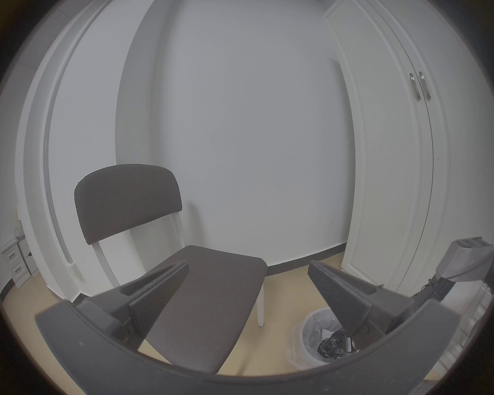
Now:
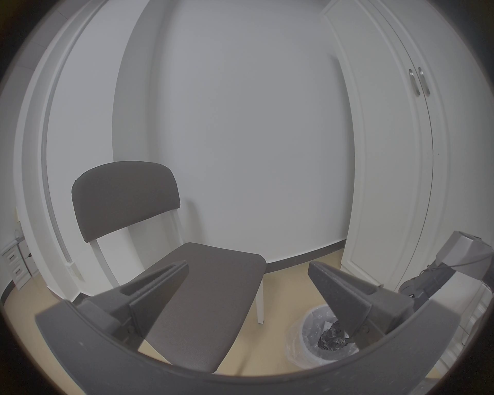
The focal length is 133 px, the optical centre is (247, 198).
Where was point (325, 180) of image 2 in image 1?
[326, 184]
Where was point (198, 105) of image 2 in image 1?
[201, 108]
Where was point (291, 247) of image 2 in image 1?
[292, 250]
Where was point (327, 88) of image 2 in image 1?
[328, 92]
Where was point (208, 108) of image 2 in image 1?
[210, 112]
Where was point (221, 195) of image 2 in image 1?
[222, 198]
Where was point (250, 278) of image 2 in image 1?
[251, 281]
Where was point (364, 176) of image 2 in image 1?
[364, 180]
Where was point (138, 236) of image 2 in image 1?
[140, 238]
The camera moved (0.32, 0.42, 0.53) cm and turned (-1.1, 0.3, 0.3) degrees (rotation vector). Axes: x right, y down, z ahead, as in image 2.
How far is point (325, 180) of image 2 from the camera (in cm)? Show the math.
Same point in image 1: (326, 184)
Lens distortion: too large to triangulate
Depth ≈ 79.5 cm
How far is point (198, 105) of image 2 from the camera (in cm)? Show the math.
Same point in image 1: (201, 108)
Lens distortion: too large to triangulate
Depth ≈ 57.3 cm
